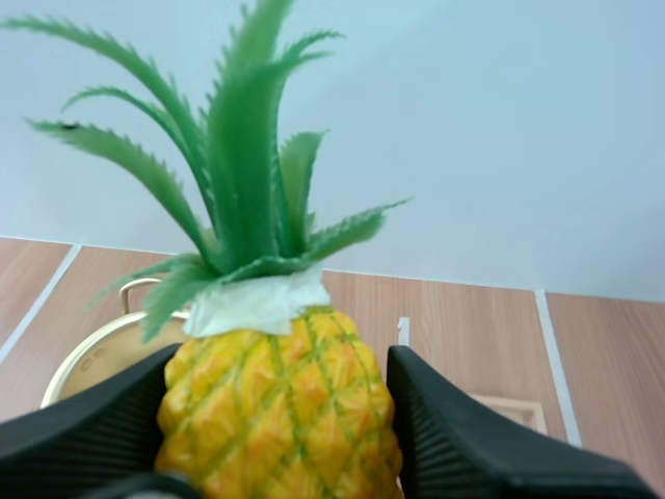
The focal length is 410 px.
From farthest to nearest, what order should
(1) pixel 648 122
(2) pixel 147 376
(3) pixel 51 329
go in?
(3) pixel 51 329, (1) pixel 648 122, (2) pixel 147 376

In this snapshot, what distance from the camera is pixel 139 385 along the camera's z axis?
0.092 meters

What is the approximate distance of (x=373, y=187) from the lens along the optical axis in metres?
0.404

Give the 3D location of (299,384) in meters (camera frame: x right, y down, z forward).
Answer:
(-0.008, 0.028, 0.087)

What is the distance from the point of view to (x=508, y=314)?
475mm

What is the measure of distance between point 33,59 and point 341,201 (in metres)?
0.295

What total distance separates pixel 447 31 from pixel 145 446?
30.1 centimetres

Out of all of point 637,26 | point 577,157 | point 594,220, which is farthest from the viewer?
point 594,220

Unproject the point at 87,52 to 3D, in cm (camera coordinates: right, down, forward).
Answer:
(-20.2, -16.4, 32.7)

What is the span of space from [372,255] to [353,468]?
40.7cm

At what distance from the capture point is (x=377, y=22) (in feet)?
0.927

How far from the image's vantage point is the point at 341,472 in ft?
0.271

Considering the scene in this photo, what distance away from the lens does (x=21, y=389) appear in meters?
0.428

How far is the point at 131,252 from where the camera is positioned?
54.9 centimetres

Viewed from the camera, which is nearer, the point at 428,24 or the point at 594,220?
the point at 428,24

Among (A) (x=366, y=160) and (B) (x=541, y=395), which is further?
(B) (x=541, y=395)

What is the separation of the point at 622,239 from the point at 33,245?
735 millimetres

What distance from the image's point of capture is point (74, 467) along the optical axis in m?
0.071

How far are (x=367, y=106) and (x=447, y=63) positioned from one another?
7.0cm

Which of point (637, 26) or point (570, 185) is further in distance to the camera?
point (570, 185)

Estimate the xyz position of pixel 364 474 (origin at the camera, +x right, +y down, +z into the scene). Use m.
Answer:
(0.006, 0.047, 0.085)

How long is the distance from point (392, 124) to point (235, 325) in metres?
0.289

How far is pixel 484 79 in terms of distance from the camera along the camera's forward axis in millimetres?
305
